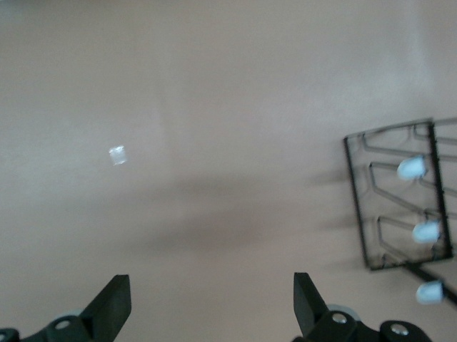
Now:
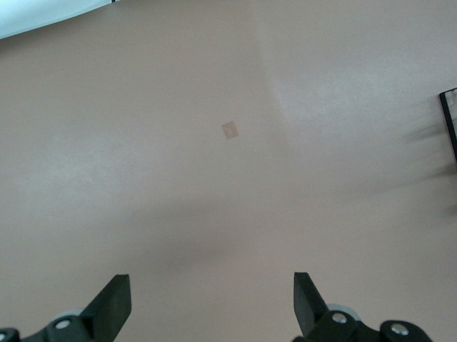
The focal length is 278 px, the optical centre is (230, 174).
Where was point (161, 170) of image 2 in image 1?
[49, 192]
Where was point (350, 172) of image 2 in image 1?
[243, 212]
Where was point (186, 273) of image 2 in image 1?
[70, 300]
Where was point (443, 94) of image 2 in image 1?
[347, 139]
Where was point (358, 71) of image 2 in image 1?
[259, 104]
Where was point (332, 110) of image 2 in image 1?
[228, 144]
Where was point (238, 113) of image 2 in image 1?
[129, 139]
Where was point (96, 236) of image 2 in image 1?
out of view
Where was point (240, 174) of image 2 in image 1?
[129, 204]
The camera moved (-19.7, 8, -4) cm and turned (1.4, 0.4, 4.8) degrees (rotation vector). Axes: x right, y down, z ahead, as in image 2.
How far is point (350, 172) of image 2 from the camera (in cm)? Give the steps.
Same point in image 1: (243, 212)
Lens distortion: small
With the camera's turn undone = (243, 212) rotated by (-1.4, -0.4, -4.8) degrees = (245, 218)
Disparity in x = 245 - 350 = -105 px
Pixels from centre = 245 - 230 = 15 px
Depth = (focal length · move right - pixels from centre · move ahead) / disparity = (278 · (-19.7) - 15 · (-4)) / (-105) = (-5476.6 - (-60)) / (-105) = -5416.6 / (-105) = 51.6 cm
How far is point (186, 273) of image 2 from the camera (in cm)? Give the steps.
Same point in image 1: (70, 300)
Lens distortion: small
With the camera's turn undone = (70, 300) rotated by (-1.4, -0.4, -4.8) degrees = (77, 322)
Disparity in x = 77 - 186 = -109 px
Pixels from centre = 77 - 230 = -153 px
Depth = (focal length · move right - pixels from centre · move ahead) / disparity = (278 · (-19.7) - (-153) · (-4)) / (-109) = (-5476.6 - 612) / (-109) = -6088.6 / (-109) = 55.9 cm
